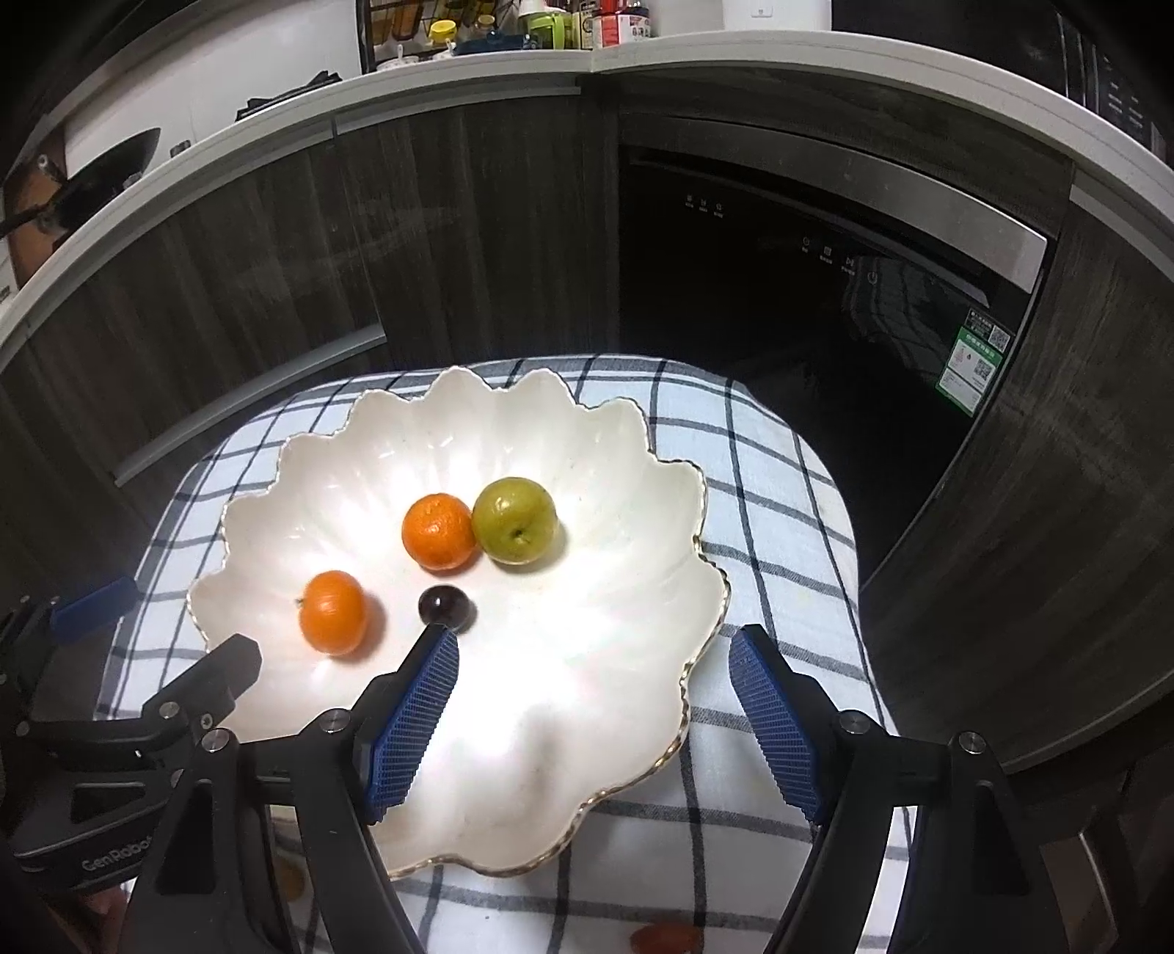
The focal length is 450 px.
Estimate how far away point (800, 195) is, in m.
0.332
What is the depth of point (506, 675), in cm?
21.4
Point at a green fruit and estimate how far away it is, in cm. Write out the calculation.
Position in the image: (515, 521)
Edge pixels: (515, 477), (515, 564)
Size in pixels = 564 − 477 = 87 px
Physical size ≈ 4.6 cm
Depth = focal length × physical size / size in pixels = 450 × 4.6 / 87 = 23.8 cm
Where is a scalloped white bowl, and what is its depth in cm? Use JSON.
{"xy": [569, 704], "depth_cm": 20.0}
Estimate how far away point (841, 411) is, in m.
0.429
